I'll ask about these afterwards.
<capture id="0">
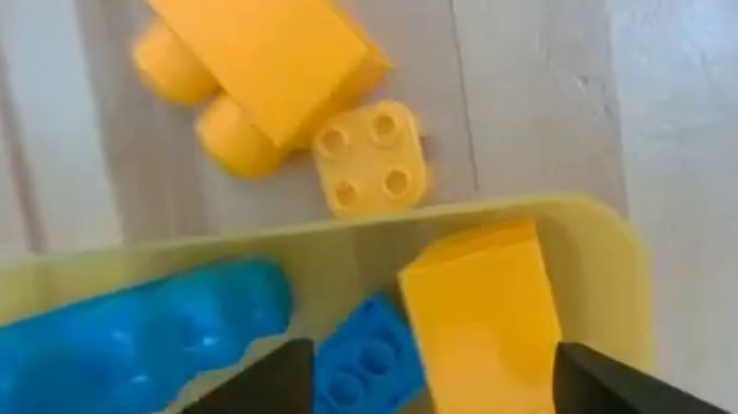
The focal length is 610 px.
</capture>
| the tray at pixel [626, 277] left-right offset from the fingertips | Right 2.6 inches. |
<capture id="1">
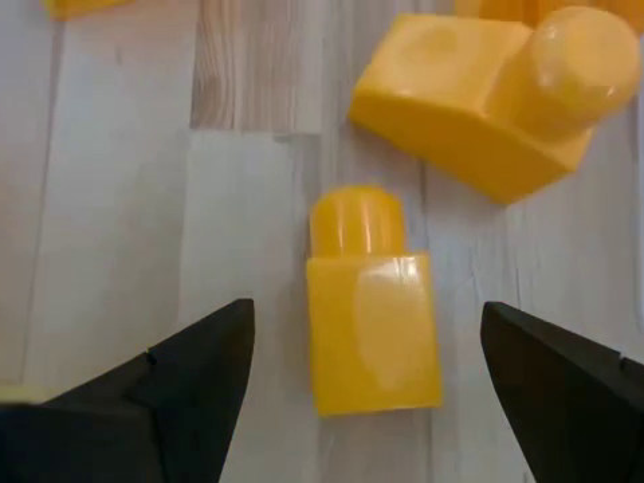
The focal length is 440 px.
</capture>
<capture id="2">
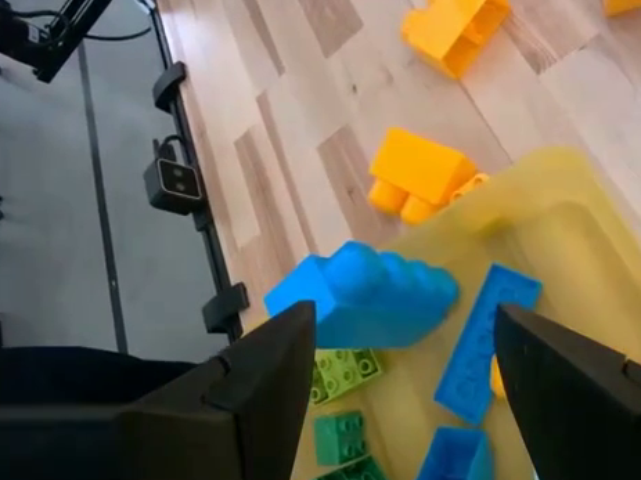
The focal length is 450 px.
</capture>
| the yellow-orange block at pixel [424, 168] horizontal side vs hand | Right. |
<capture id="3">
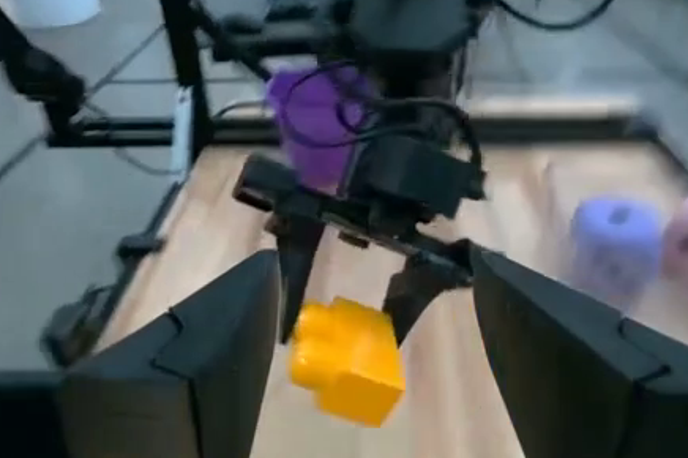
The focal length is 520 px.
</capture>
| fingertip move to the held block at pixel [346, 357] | Left 0.1 inches, down 4.9 inches, forward 4.9 inches. |
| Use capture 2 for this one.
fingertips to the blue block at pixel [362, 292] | 4.2 inches. |
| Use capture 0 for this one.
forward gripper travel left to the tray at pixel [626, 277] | 3.1 inches. |
